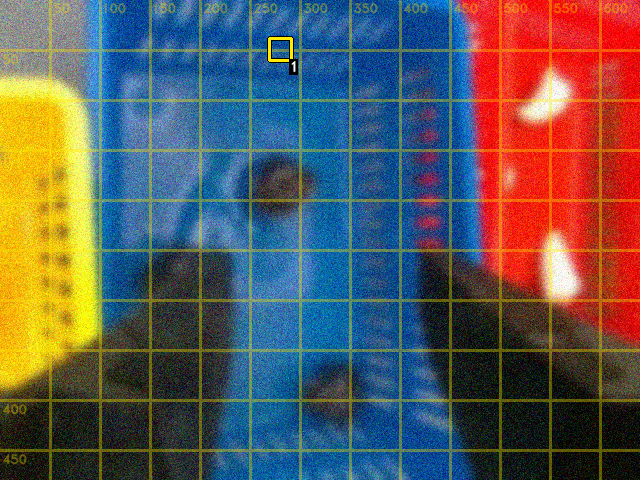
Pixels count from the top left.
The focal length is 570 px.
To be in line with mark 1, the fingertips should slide 0.006m to the left.
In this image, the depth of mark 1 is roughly 0.186m.
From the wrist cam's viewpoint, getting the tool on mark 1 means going up.
